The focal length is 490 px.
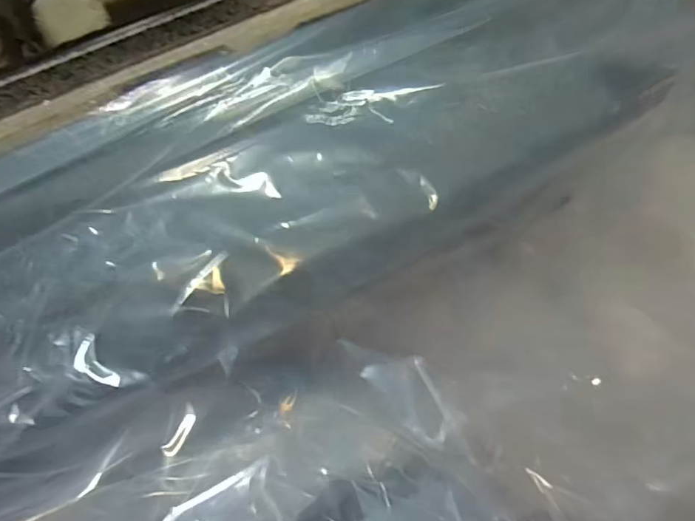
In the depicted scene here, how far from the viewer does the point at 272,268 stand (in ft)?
1.10

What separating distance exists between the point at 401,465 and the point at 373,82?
288 mm

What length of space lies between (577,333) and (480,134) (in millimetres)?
314

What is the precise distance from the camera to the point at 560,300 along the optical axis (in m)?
0.58

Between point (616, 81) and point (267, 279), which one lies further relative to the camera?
point (616, 81)

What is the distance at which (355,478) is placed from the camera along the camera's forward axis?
37.5cm

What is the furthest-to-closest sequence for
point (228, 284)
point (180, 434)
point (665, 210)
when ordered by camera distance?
1. point (665, 210)
2. point (180, 434)
3. point (228, 284)

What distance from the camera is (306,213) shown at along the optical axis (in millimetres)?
357

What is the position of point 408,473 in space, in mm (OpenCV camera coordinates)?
(46, 159, 377)

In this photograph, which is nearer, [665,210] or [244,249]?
[244,249]

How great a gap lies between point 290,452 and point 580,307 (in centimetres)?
38.5

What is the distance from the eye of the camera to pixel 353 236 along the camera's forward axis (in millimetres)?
369

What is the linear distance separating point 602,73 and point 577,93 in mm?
24

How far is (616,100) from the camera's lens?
1.281 ft

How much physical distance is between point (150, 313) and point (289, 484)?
0.534ft

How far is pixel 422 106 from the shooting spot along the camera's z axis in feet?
1.21

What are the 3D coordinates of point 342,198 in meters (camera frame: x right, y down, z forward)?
(-0.003, -0.046, 0.359)

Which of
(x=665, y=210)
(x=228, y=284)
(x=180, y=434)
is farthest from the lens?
(x=665, y=210)

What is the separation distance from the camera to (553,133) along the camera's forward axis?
386 mm

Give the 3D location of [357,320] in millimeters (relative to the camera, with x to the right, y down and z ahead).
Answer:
(8, 47, 396)

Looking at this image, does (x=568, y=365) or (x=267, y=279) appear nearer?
(x=267, y=279)

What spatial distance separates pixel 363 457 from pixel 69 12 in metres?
0.43

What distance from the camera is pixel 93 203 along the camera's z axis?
13.08 inches
